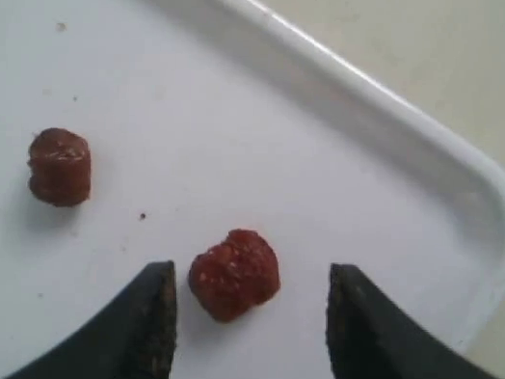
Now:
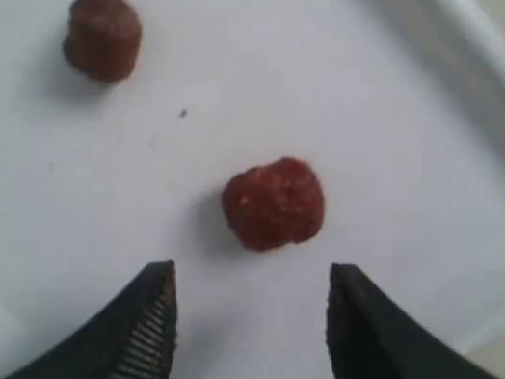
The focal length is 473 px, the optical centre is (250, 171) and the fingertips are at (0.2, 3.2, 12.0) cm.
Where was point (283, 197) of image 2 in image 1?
[234, 264]
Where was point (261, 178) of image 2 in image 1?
[214, 253]
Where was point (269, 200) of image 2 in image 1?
[223, 270]
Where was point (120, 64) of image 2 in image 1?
[79, 185]
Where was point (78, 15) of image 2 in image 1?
[36, 156]
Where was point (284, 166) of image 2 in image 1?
[231, 237]
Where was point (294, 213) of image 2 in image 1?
[246, 277]
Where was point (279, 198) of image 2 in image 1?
[231, 267]
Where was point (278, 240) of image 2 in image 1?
[241, 306]
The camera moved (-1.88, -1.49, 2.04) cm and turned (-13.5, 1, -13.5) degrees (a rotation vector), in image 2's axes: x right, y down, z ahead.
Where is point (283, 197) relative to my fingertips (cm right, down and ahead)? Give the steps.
In image 1: (234, 264)
Lens distortion: small
Without the rotation = (234, 264) rotated by (13.5, -1, 13.5) degrees = (218, 145)
Parallax in x = 218 - 283 = -65 px
Pixels from centre = 218 - 250 = -32 px
Depth = (focal length * move right - pixels from centre * move ahead) / parallax = (473 * (-1.88) - (-32) * 2.04) / (-65) = (-889.24 - (-65.28)) / (-65) = -823.96 / (-65) = 12.7 cm
Right of the camera = (x - centre x) * depth / focal length = (283 - 250) * 12.7 / 473 = 0.9 cm
Down from the camera = (y - centre y) * depth / focal length = (197 - 171) * 12.7 / 473 = 0.7 cm
From the fingertips = (right, down, depth) - fingertips = (0.9, 0.7, 12.7) - (0.2, 3.2, 12.0) = (0.7, -2.5, 0.7) cm
Would the fingertips close on that exact spot? no
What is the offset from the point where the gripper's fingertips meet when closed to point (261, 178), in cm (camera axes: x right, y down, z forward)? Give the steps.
In image 1: (214, 253)
Lens distortion: small
Without the rotation = (214, 253) rotated by (13.5, -1, 13.5) degrees = (201, 130)
Parallax in x = 201 - 261 = -60 px
Pixels from centre = 201 - 250 = -49 px
Depth = (focal length * move right - pixels from centre * move ahead) / parallax = (473 * (-1.88) - (-49) * 2.04) / (-60) = (-889.24 - (-99.96)) / (-60) = -789.28 / (-60) = 13.2 cm
Right of the camera = (x - centre x) * depth / focal length = (261 - 250) * 13.2 / 473 = 0.3 cm
Down from the camera = (y - centre y) * depth / focal length = (178 - 171) * 13.2 / 473 = 0.2 cm
From the fingertips = (right, down, depth) - fingertips = (0.3, 0.2, 13.2) - (0.2, 3.2, 12.0) = (0.1, -3.0, 1.2) cm
Would the fingertips close on that exact spot? no
